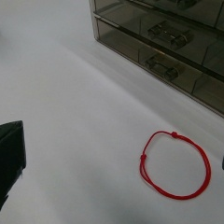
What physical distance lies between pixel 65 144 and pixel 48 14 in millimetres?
258

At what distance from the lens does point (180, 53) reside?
179 millimetres

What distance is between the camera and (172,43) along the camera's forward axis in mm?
166

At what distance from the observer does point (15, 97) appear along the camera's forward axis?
0.221 m

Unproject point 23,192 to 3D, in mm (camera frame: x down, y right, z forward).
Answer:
(63, -69, 155)

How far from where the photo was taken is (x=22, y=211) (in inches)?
5.76

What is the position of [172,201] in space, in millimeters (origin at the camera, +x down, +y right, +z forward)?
(63, 42, 142)

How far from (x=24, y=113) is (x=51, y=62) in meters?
0.083

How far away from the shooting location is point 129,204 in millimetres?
143

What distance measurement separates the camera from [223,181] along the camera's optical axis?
14.8 centimetres

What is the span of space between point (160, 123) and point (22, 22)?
0.288 meters

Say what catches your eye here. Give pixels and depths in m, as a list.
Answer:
- drawer box (208, 56): 0.161 m

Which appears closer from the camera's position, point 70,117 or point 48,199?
point 48,199

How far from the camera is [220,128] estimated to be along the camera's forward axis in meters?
0.175

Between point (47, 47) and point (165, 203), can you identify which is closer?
point (165, 203)

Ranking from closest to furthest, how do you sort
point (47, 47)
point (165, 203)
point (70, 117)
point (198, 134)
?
point (165, 203) < point (198, 134) < point (70, 117) < point (47, 47)

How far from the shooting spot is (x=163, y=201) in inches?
5.64

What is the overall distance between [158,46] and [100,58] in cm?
8.0
